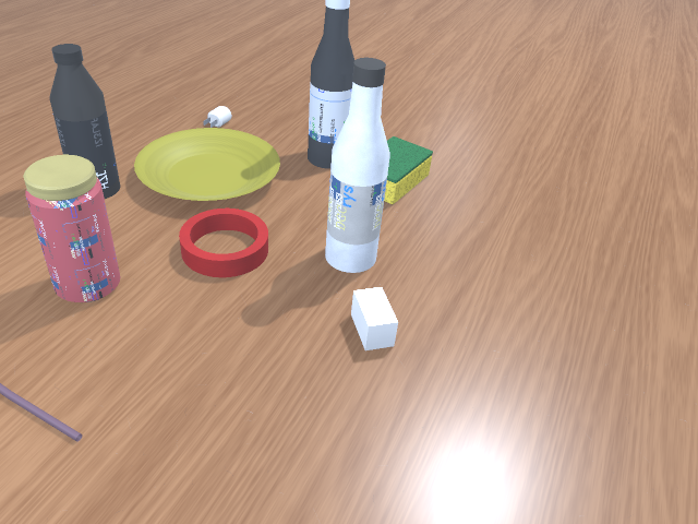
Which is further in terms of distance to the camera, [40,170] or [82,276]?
[82,276]

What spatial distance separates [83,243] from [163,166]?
0.271m

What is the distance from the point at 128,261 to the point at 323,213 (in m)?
0.243

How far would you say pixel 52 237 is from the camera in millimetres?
568

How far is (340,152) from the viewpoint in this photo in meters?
0.614

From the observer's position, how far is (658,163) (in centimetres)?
95.8

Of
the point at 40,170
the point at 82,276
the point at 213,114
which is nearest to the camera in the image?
the point at 40,170

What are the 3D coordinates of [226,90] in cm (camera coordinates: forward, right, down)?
(104.5, -20.9, -29.2)

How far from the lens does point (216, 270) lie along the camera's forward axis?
0.667 meters

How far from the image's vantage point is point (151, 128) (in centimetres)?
92.2

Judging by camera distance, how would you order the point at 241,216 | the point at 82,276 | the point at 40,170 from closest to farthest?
1. the point at 40,170
2. the point at 82,276
3. the point at 241,216

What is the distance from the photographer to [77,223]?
0.564m

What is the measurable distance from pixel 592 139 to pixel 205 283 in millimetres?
688

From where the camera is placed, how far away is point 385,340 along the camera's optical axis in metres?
0.604

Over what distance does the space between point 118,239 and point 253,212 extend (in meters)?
0.164

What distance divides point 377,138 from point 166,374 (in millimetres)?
302

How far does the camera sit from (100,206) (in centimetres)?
58.0

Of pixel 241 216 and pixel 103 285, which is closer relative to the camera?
pixel 103 285

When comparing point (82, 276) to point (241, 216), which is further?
point (241, 216)

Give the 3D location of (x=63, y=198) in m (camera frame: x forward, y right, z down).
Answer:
(0.546, -0.254, -0.057)

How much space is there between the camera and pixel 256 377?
1.870 ft

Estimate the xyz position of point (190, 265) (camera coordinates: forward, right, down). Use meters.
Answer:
(0.678, -0.175, 0.004)

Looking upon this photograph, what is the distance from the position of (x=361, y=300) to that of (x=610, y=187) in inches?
18.97
